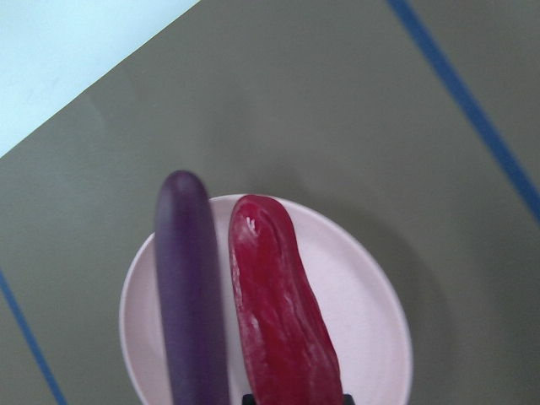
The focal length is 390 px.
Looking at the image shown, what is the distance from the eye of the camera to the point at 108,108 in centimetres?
31.1

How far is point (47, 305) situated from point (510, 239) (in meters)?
0.362

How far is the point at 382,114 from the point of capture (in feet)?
0.840

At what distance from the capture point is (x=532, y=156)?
0.772ft

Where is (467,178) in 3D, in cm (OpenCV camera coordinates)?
(12.4, -1.6, 24.6)

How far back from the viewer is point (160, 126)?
0.300m

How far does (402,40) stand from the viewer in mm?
250

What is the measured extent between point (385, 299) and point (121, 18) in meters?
0.287

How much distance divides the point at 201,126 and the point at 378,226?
0.480 ft

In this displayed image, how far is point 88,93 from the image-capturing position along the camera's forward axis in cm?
31.5

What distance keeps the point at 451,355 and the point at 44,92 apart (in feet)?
1.219

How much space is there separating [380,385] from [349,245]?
0.093 metres

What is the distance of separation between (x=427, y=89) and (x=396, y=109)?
21 millimetres

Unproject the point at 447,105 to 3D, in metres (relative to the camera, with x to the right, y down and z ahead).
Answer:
(0.111, -0.062, 0.245)

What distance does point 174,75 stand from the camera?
0.966 feet

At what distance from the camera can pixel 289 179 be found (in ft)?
0.902

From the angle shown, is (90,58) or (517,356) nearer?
(517,356)

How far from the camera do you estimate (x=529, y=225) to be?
23.8cm

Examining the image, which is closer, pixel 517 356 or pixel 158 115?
pixel 517 356

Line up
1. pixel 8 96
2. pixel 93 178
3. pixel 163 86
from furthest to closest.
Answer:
1. pixel 8 96
2. pixel 93 178
3. pixel 163 86

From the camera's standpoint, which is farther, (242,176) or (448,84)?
(242,176)

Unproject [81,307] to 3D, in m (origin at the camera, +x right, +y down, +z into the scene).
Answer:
(-0.160, 0.088, 0.331)

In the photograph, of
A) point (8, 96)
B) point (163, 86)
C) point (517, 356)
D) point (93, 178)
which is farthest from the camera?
point (8, 96)
